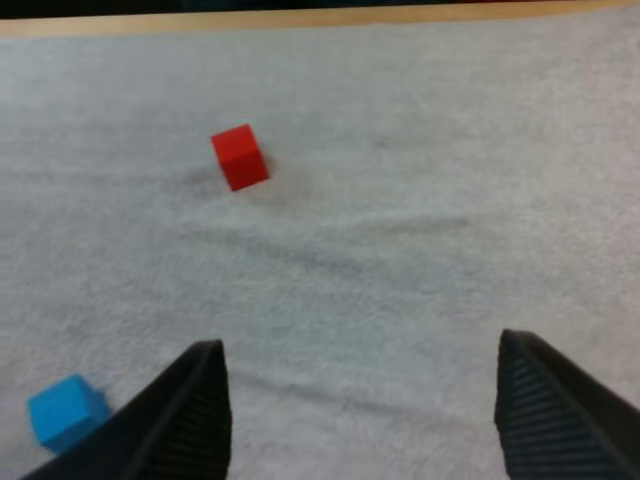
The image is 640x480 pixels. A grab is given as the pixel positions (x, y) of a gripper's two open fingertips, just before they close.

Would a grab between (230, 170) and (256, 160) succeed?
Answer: No

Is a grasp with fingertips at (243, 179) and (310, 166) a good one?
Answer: No

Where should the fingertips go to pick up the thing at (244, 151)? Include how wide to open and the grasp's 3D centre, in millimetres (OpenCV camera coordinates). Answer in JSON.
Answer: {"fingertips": [[214, 176], [272, 154]], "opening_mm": 60, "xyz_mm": [-80, -80, 580]}

